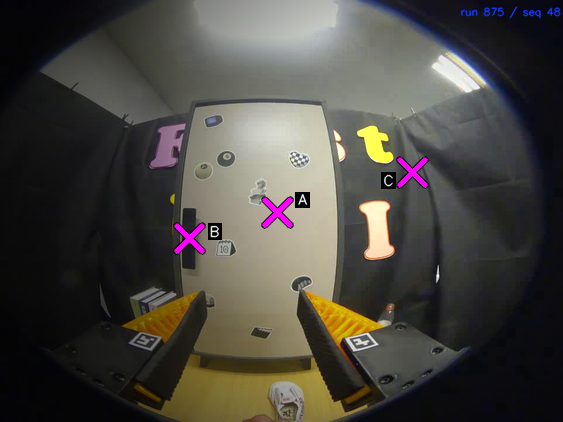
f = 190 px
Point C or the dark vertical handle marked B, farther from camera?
Point C.
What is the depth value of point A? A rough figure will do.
0.41 meters.
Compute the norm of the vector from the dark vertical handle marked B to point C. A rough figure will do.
0.99 meters.
